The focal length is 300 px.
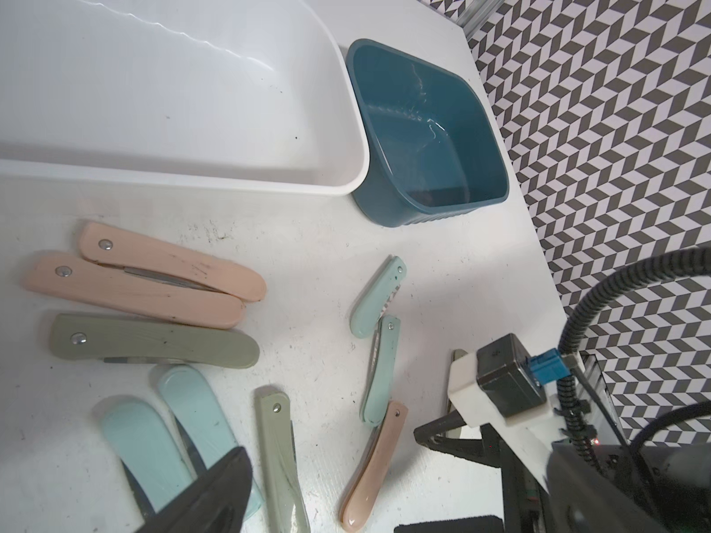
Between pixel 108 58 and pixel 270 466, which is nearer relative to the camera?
pixel 270 466

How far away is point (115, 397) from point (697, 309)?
0.792 m

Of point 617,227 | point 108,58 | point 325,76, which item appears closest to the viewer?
point 108,58

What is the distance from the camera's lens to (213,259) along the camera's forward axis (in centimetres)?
21.9

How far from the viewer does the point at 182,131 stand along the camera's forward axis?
0.242 meters

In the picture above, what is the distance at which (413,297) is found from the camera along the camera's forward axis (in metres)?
0.332

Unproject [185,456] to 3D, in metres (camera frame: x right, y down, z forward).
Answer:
(-0.099, 0.105, 0.181)

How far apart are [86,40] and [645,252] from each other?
0.779 meters

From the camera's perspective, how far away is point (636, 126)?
493 millimetres

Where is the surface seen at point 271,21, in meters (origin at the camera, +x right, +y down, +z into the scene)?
(-0.069, -0.196, 0.279)

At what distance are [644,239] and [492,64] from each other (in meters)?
0.465

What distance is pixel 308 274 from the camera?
266 millimetres

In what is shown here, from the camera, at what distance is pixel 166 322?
20.0 centimetres

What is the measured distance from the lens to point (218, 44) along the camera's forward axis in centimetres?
27.5

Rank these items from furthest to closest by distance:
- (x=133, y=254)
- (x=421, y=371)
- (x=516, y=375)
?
(x=421, y=371), (x=133, y=254), (x=516, y=375)

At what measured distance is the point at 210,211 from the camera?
0.771 feet

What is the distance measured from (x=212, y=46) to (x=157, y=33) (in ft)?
0.124

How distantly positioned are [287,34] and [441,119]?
0.253 metres

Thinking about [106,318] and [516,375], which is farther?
[106,318]

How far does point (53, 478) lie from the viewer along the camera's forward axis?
0.155 metres

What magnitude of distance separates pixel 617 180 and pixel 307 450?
674 mm

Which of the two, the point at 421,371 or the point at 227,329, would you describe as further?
the point at 421,371

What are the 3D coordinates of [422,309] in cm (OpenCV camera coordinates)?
(8.0, 4.7, 33.5)
